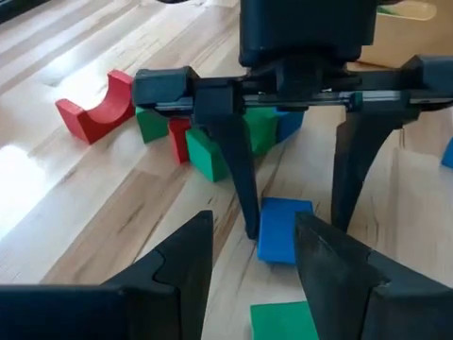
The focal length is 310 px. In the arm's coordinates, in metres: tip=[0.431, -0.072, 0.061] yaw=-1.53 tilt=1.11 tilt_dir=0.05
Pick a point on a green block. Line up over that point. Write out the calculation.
Green block: at (283, 320)
Going straight down, the gripper lands at: (251, 300)
Error right in the picture ~ 0.012 m
Error up in the picture ~ -0.017 m
Picture right, in the arm's axes = (cos(yaw), sin(yaw)) = (cos(-1.53), sin(-1.53)) = (0.041, -0.999)
Picture up, in the arm's axes = (-sin(yaw), cos(yaw)) = (0.999, 0.041)
Move = error right * picture right + error up * picture up = 0.012 * (0.041, -0.999) + (-0.017) * (0.999, 0.041) = (-0.016, -0.013) m
Target = tip + move = (0.431, -0.072) + (-0.016, -0.013) = (0.415, -0.085) m
Length of the move = sqrt((-0.016)**2 + (-0.013)**2) = 0.021 m
Lined up to begin with (within 0.02 m)? 0.021 >= 0.02, so no
